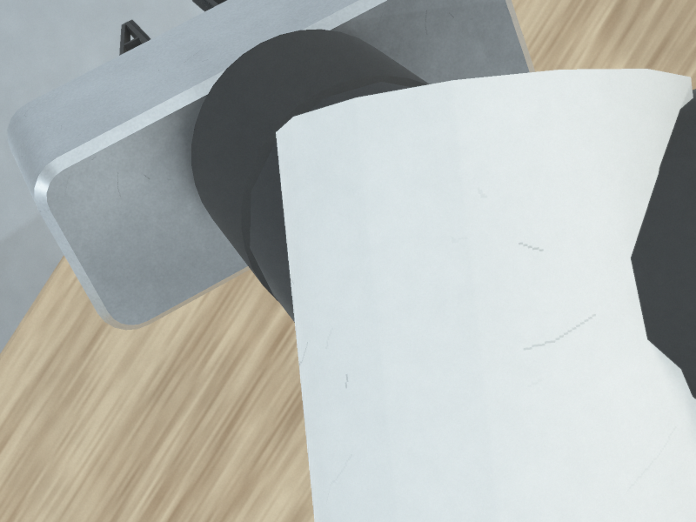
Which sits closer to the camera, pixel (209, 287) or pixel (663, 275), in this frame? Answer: Pixel (663, 275)
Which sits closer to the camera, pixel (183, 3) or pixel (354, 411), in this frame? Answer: Pixel (354, 411)
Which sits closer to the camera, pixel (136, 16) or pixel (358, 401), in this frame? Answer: Pixel (358, 401)
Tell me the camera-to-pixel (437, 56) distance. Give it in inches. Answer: 14.8 inches
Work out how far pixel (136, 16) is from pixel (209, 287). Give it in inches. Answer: 44.0 inches
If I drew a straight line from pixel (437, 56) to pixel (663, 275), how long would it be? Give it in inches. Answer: 6.2 inches
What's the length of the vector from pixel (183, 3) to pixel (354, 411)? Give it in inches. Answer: 49.5 inches
